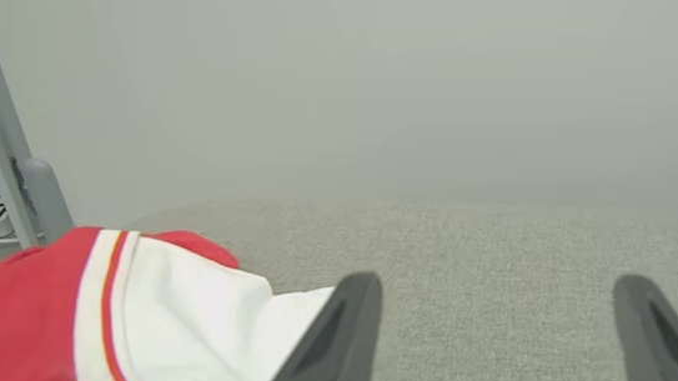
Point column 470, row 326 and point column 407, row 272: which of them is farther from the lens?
Point column 407, row 272
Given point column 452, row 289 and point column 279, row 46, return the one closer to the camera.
Point column 452, row 289
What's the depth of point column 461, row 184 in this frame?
746 millimeters
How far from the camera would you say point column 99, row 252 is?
332 millimeters
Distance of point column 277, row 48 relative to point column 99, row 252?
461 millimeters
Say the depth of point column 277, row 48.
750 millimeters
